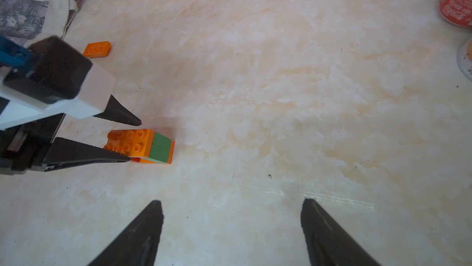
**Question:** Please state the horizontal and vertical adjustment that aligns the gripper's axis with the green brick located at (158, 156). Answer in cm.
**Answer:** The gripper should go 9.7 cm to the left and 7.6 cm down.

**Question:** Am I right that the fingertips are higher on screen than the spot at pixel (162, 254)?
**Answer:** Yes.

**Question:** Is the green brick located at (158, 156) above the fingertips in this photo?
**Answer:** Yes.

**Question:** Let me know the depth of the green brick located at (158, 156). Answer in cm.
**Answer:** Somewhere near 24.4 cm.

